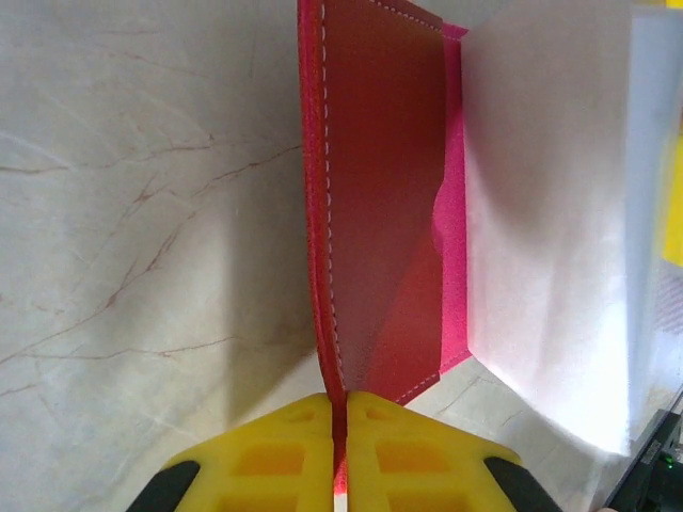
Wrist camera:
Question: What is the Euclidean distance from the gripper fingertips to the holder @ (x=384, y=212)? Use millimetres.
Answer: about 49 mm

